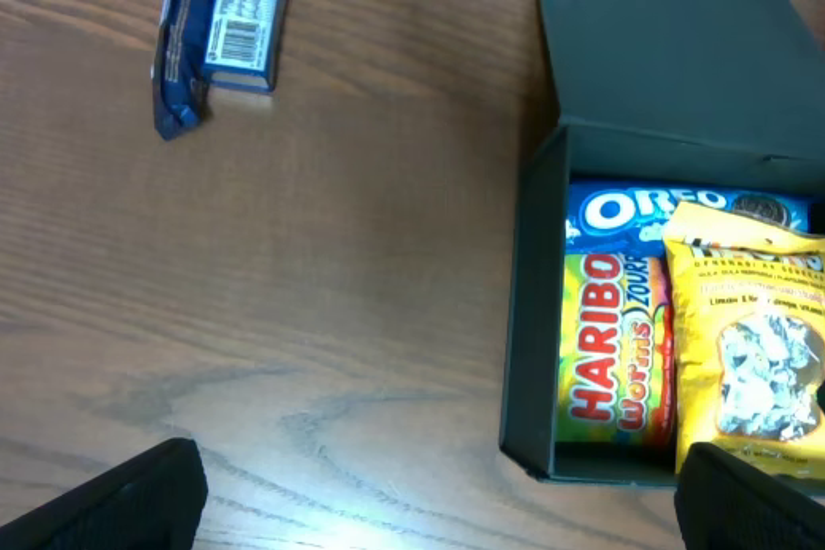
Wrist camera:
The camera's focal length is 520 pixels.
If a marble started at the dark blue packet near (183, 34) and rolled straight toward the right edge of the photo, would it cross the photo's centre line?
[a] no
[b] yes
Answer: [b]
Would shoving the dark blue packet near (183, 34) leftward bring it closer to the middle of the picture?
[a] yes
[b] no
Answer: [b]
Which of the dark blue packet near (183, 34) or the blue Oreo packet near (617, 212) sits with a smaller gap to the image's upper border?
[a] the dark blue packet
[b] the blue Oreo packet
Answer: [a]
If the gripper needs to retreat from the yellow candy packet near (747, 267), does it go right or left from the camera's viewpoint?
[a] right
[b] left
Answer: [b]
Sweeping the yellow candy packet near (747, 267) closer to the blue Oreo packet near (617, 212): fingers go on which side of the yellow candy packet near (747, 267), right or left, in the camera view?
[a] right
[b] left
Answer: [a]
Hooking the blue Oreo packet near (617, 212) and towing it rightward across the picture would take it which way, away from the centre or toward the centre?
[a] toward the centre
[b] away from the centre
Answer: [b]
